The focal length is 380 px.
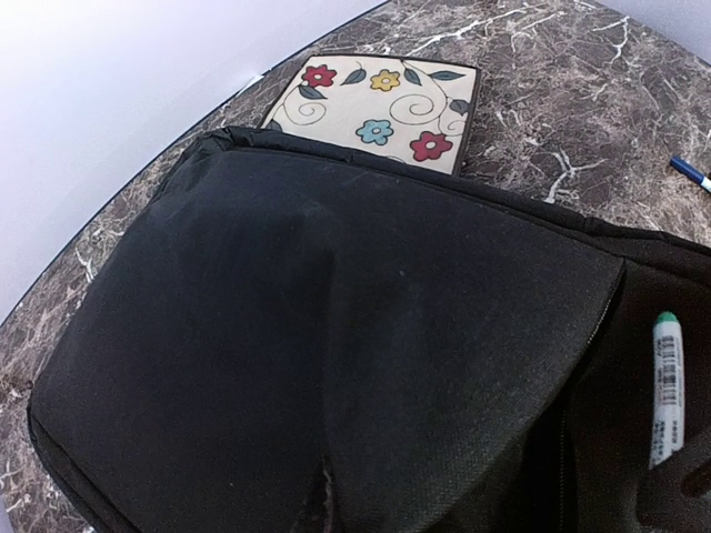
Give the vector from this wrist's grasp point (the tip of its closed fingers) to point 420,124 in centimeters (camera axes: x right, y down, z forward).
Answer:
(6.9, -19.1, 25.1)

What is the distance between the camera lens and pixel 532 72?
0.36m

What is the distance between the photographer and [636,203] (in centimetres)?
27.2

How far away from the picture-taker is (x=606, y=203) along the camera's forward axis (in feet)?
0.92

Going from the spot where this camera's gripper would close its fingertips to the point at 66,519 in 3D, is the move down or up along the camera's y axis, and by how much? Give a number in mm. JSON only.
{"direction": "down", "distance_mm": 196}

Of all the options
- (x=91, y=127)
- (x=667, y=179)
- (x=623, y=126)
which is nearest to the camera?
(x=667, y=179)

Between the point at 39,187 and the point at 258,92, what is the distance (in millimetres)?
305

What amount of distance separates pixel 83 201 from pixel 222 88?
0.791 feet

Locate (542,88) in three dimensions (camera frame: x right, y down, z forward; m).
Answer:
(0.217, -0.198, 0.350)

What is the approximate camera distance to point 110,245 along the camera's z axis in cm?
38.0

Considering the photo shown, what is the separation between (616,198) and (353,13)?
0.46m

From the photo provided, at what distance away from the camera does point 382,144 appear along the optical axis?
1.121ft

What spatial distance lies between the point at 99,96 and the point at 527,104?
480 millimetres

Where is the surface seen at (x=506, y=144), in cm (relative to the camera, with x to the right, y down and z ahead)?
(15.1, -11.6, 32.7)

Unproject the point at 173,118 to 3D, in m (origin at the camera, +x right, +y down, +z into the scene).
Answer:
(-0.226, -0.197, 0.441)

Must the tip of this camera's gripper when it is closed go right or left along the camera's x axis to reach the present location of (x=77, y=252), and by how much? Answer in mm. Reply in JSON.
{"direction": "left", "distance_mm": 335}

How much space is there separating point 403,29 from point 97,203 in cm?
47.5

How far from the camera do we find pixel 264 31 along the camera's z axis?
442mm

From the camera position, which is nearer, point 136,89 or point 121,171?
point 136,89

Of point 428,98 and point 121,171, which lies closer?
point 428,98

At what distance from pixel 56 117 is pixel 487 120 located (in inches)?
18.74

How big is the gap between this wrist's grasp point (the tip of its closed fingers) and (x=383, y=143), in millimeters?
304

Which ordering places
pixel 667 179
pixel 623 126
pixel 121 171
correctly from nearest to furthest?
pixel 667 179
pixel 623 126
pixel 121 171

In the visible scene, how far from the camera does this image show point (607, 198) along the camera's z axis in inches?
11.06

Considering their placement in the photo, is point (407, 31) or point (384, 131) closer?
point (384, 131)

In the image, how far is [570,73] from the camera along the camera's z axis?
35.4cm

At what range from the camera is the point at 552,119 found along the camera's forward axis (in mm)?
330
